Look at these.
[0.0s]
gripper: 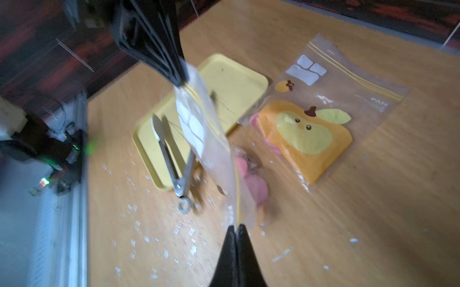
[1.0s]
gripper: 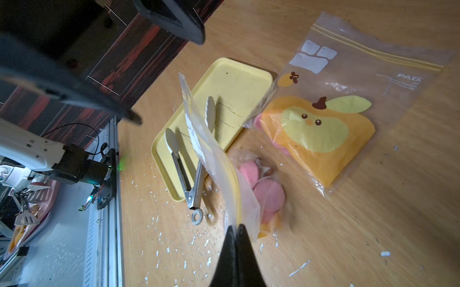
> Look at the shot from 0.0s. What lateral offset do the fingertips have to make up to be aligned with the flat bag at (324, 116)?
With respect to the gripper tips, the lateral displacement of the flat bag at (324, 116) is 140 mm to the right.
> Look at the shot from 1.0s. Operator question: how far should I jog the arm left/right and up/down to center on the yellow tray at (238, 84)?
The horizontal and vertical correction to target the yellow tray at (238, 84) is 11 mm to the right and 34 mm up.
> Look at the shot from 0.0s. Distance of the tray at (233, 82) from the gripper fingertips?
Measured from the fingertips, the tray at (233, 82) is 344 mm away.
